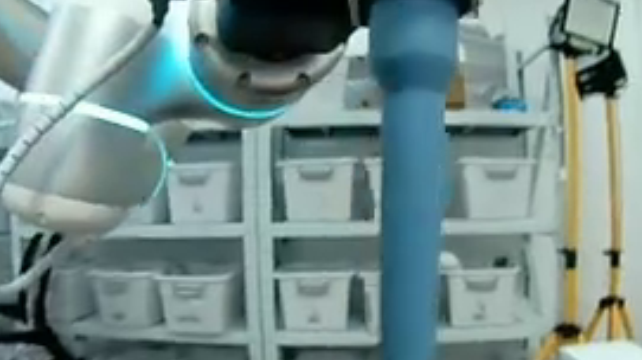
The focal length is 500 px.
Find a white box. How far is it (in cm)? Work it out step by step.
Location: (313, 294)
Opposite edges: (281, 297), (347, 301)
Apparent size = √((347 - 281)² + (301 - 297)²) = 66 px
Real size ≈ 25.0 cm
Depth = focal length × real size / apparent size = 500 × 25.0 / 66 = 189.4 cm
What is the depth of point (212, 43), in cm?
24.9
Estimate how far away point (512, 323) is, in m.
1.90
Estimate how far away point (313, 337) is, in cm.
186.8
